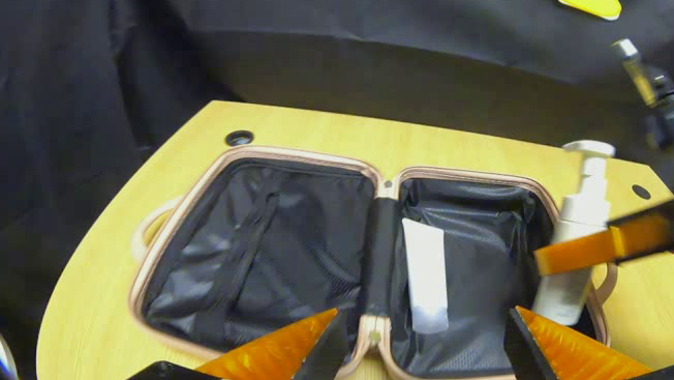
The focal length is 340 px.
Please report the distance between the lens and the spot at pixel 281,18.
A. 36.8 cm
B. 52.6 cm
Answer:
B.
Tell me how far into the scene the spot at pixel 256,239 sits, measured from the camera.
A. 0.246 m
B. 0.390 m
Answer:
B.
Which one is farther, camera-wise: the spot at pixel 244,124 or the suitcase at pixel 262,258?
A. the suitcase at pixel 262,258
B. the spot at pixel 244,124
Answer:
B.
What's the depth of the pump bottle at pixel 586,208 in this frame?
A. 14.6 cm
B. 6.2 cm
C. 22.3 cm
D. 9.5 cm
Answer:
C.
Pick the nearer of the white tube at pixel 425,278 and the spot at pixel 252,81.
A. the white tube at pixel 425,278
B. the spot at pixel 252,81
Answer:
A.
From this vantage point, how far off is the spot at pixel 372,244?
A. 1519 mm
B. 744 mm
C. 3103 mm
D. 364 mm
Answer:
D.
